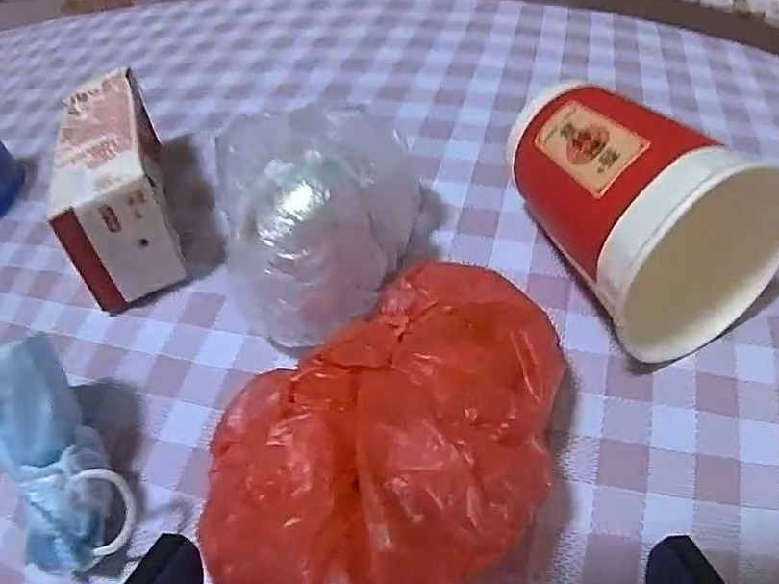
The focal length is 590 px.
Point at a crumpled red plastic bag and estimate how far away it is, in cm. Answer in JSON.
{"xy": [387, 454], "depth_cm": 11.5}
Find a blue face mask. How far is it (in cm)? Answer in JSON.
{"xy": [50, 454], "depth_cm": 14.0}
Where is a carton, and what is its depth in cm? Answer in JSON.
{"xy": [117, 204], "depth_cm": 16.9}
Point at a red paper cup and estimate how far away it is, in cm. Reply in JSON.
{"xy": [656, 223], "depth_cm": 13.3}
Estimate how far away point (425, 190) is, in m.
0.224
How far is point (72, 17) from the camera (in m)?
0.401
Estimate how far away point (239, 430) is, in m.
0.126
